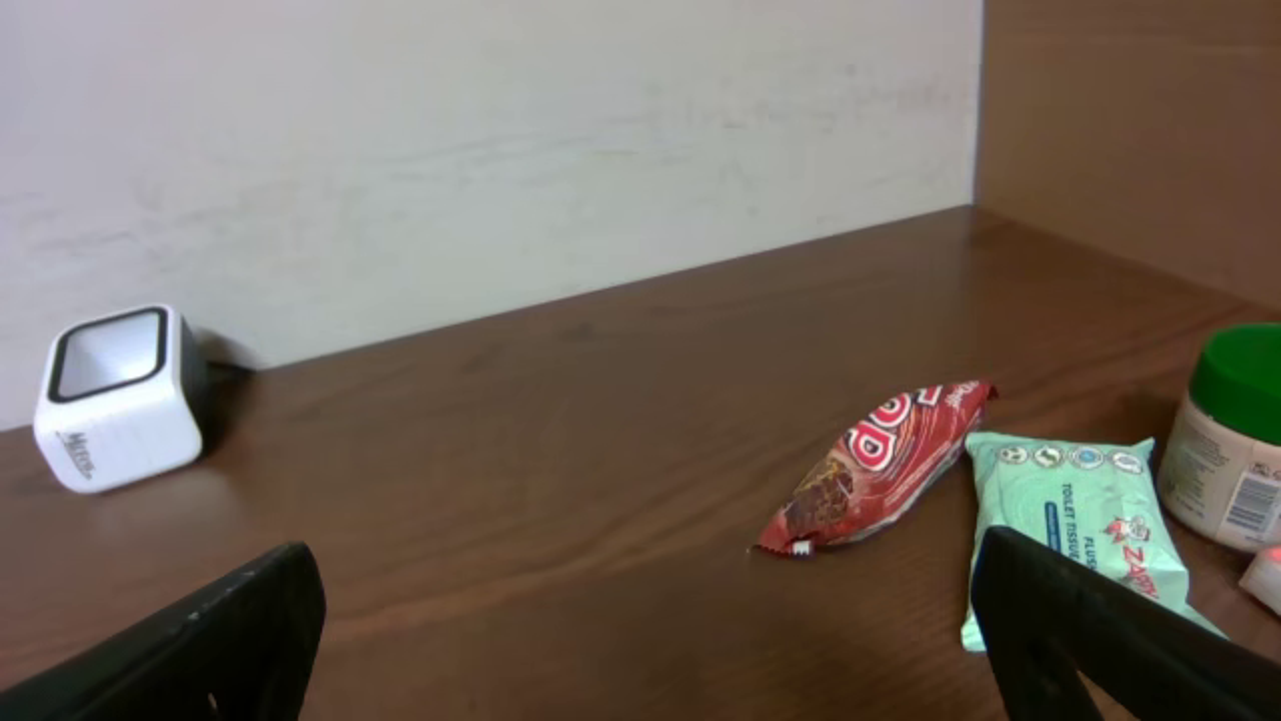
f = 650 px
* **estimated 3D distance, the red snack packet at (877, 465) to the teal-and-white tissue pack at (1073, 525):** 91 millimeters
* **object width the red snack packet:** 48 millimeters
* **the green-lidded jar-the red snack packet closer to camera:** the green-lidded jar
